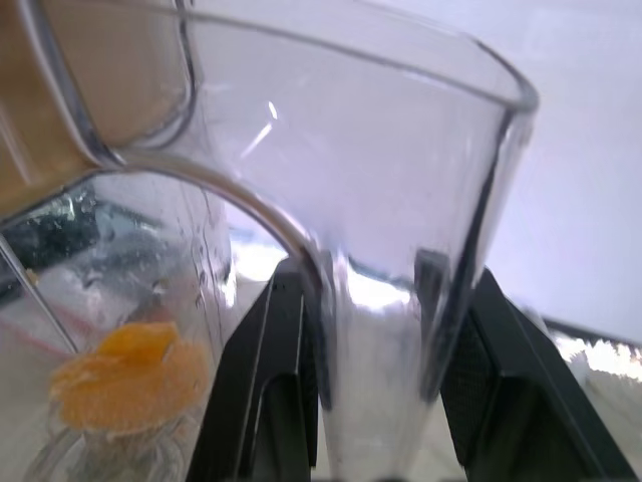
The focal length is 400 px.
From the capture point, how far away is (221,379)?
2.47 inches

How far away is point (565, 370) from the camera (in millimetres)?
66

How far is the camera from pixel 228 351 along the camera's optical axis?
66mm

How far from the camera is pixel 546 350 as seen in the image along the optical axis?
0.067 meters

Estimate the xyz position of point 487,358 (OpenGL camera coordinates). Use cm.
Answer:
(2.8, -1.9, -6.4)

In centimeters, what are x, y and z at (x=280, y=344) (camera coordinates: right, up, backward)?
(-0.6, -1.7, -6.7)

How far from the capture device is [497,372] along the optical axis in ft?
0.202

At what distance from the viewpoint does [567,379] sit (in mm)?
65

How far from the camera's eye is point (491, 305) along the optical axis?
0.073 metres

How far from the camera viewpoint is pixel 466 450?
0.075m

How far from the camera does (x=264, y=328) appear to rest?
6.9 centimetres
